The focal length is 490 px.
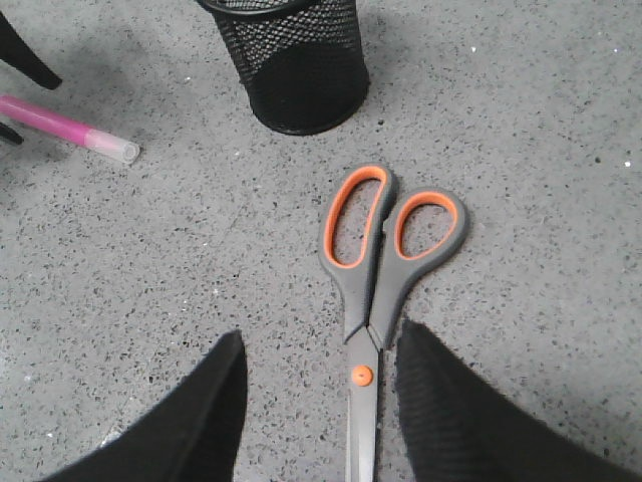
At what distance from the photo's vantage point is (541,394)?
0.225 metres

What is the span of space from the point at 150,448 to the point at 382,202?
0.215m

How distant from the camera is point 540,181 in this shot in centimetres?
27.6

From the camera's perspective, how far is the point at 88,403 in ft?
0.852

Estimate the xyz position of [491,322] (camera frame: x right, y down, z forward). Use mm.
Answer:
(82, 46, 244)

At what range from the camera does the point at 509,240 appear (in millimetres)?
263

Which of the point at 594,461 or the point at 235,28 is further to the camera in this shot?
the point at 235,28

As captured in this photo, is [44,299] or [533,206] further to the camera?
[44,299]

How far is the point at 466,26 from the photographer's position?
34.3cm

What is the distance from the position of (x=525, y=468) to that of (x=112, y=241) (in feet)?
0.954

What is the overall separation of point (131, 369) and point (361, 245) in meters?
0.141

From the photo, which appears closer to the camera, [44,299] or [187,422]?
[187,422]

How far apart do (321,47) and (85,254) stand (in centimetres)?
18.9

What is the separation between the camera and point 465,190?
11.09 inches

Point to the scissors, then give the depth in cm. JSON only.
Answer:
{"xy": [373, 272], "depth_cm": 25.8}

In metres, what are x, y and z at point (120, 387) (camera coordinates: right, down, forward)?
(-0.107, 0.082, 0.261)

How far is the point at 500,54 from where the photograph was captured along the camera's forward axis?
32.5 cm

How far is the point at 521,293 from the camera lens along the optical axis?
0.814 feet

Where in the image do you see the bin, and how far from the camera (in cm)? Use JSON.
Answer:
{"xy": [292, 60], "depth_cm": 27.4}
